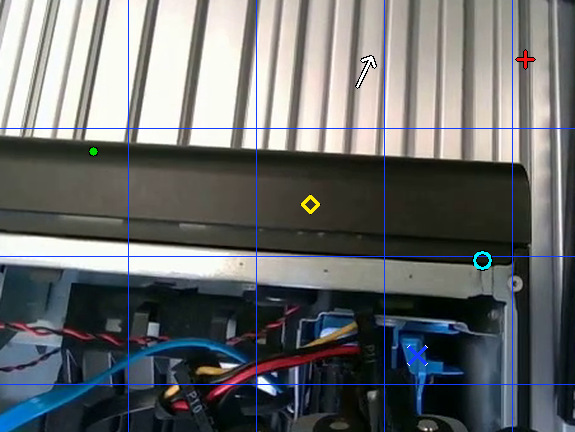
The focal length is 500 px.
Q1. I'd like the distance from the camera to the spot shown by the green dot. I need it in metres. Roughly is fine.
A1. 0.19

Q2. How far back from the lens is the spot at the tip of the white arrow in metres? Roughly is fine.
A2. 0.36

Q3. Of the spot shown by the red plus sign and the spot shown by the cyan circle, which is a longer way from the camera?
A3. spot shown by the red plus sign

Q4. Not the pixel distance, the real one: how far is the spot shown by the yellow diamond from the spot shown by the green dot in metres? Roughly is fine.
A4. 0.08

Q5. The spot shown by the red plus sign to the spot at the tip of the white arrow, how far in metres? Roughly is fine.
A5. 0.11

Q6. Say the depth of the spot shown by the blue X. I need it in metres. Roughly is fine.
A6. 0.18

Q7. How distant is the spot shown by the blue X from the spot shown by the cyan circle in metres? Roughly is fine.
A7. 0.05

